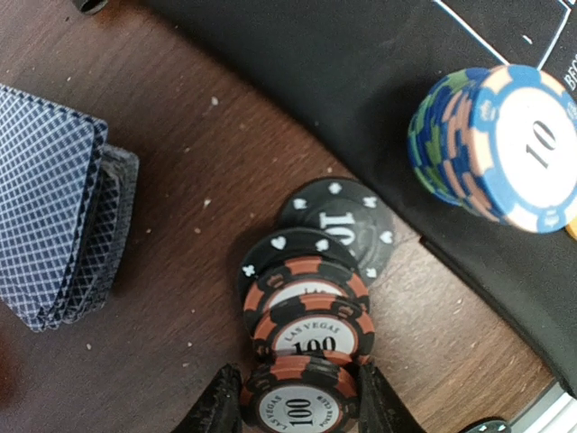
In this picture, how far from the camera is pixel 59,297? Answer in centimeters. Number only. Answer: 7.5
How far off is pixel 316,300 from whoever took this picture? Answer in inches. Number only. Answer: 3.4
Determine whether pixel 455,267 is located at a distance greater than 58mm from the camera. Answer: Yes.
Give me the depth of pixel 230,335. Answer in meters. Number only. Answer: 0.101
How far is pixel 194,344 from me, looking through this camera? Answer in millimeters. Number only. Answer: 102
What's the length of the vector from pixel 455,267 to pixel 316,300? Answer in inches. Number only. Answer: 2.0
